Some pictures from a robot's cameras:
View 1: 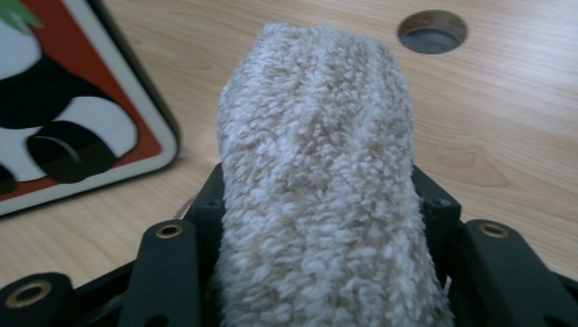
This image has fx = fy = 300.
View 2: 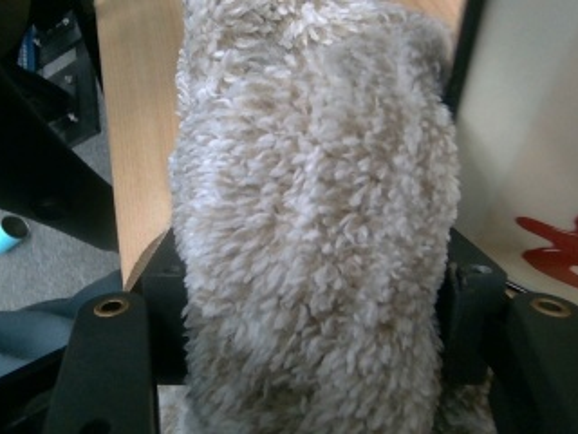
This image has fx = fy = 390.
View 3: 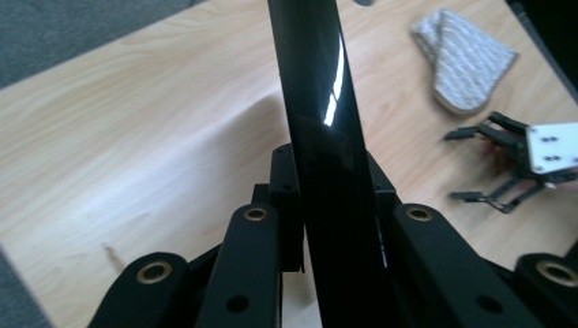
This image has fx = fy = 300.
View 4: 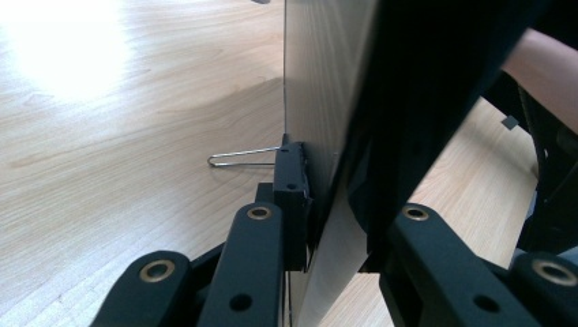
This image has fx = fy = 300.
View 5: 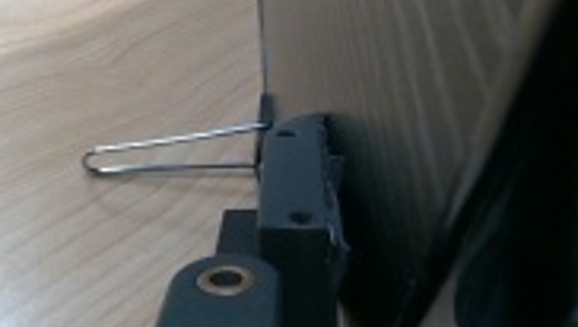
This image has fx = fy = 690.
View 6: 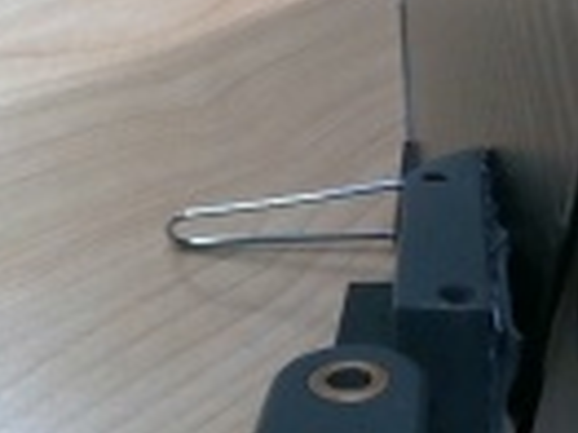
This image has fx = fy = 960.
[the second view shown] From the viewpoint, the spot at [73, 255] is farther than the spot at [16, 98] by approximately 82 cm.
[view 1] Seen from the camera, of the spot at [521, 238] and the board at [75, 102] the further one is the board at [75, 102].
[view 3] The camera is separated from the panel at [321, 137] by 7 cm.
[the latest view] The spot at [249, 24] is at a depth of 36 cm.
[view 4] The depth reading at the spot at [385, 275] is 8 cm.
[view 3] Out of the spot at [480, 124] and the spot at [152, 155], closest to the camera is the spot at [152, 155].
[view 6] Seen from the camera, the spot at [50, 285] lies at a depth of 27 cm.
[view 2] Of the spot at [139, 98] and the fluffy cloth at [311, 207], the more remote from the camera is the spot at [139, 98].
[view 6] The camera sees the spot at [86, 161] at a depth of 30 cm.
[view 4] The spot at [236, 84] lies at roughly 35 cm from the camera.
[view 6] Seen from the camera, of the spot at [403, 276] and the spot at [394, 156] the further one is the spot at [394, 156].
